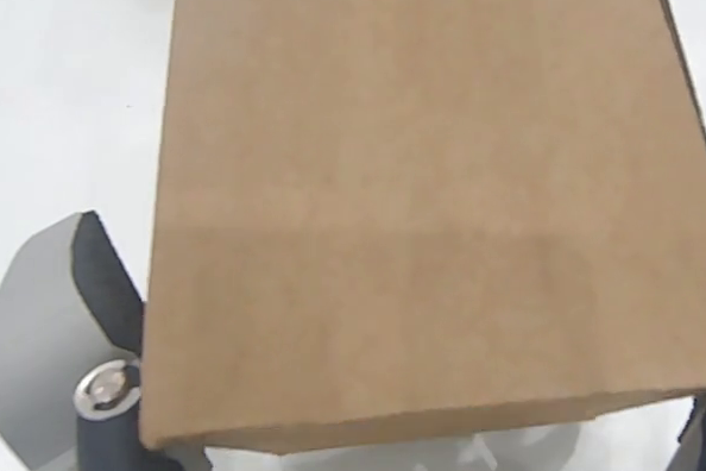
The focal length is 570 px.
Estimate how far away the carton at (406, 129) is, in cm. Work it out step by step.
Physical size ≈ 8.2 cm
Opposite edges: (161, 154), (694, 100)
Apparent size = √((694 − 161)² + (154 − 100)²) = 536 px
Distance from the camera = focal length × physical size / apparent size = 570 × 8.2 / 536 = 8.7 cm
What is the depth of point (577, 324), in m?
0.075
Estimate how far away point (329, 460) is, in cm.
14.5
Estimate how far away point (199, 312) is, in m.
0.072
